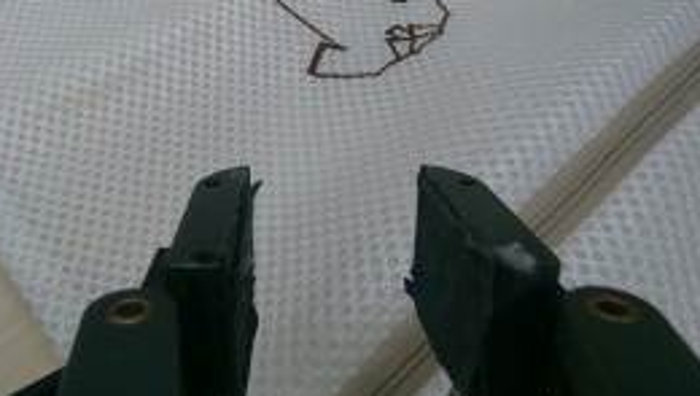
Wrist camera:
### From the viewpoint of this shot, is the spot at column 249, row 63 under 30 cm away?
Yep

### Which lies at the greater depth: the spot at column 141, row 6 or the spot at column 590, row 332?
The spot at column 141, row 6

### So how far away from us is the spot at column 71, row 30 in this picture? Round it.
20 cm

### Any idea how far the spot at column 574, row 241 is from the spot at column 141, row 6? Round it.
17 cm

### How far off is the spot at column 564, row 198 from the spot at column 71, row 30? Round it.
18 cm

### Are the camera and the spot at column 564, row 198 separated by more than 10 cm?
Yep

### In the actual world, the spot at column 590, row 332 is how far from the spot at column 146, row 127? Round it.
15 cm

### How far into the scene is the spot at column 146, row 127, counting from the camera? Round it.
18 cm

